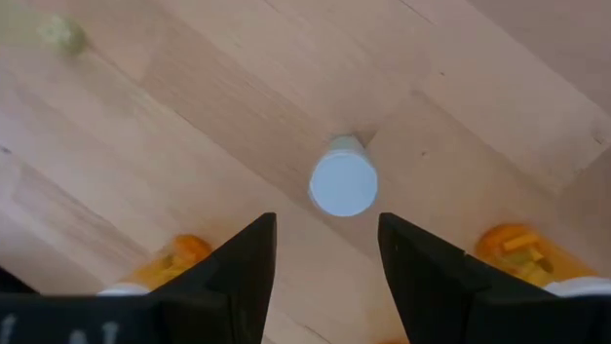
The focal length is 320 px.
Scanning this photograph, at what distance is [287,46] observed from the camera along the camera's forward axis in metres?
0.17

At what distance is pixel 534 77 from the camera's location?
0.16 metres

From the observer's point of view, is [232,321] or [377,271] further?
[377,271]

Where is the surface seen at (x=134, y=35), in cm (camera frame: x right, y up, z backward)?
(-9.8, 7.8, -18.0)

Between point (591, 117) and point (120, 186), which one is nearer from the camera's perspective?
point (591, 117)

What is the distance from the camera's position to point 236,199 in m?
0.20

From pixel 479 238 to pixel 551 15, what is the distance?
119 mm

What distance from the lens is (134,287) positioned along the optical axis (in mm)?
146

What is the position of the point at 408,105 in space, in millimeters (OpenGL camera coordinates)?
(55, 35, -168)

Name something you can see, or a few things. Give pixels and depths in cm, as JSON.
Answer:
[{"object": "white-capped bottle", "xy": [343, 181], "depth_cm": 11.7}]

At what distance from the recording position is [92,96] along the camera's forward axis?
0.19m

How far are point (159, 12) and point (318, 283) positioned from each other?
186mm

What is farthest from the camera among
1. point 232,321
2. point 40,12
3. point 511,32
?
point 40,12

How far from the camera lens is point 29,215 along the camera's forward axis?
222 millimetres

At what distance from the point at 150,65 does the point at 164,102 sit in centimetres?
2.2

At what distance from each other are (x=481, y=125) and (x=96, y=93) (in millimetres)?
224

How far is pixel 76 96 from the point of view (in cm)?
19.4

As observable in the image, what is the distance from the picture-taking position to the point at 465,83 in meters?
0.16
